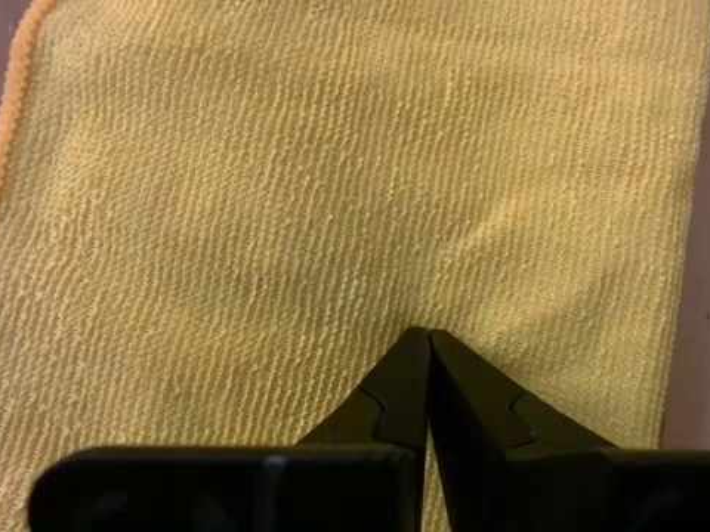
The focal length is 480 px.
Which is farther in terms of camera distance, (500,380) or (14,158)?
(14,158)

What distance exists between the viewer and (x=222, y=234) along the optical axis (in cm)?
10.2

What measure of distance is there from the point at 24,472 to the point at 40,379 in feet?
0.062

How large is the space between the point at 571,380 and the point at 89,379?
0.330 ft

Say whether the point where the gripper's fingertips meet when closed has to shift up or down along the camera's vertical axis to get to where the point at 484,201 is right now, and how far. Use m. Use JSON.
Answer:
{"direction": "up", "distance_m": 0.034}

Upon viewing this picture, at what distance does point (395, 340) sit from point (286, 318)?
0.024 meters

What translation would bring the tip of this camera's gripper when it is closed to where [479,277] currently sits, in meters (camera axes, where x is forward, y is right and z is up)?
(-0.006, 0.009, 0.018)

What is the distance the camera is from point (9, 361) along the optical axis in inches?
3.96

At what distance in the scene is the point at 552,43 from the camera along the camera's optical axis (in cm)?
10.9

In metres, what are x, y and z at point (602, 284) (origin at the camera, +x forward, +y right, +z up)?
(0.102, 0.055, -0.004)

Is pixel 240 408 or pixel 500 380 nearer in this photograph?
pixel 500 380

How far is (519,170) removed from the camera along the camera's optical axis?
10.5 cm

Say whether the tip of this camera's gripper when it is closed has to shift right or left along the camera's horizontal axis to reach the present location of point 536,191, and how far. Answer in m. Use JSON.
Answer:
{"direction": "right", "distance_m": 0.022}

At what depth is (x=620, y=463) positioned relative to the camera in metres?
0.033

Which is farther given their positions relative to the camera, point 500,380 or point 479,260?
point 479,260

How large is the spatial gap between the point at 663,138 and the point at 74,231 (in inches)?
5.21

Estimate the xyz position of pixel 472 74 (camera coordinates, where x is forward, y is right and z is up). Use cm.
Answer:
(10.7, 2.7, 4.3)

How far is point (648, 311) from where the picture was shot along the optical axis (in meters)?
0.103

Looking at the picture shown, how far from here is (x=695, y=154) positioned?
0.108m

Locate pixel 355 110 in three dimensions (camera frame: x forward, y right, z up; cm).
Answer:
(10.4, 0.0, 3.4)

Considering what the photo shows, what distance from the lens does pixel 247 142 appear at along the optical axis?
10.4cm

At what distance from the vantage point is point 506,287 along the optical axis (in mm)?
102

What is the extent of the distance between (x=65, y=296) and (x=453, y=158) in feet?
0.282

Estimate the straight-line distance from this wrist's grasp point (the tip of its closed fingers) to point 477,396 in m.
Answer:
0.038

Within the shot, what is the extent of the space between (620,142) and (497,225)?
0.036 metres
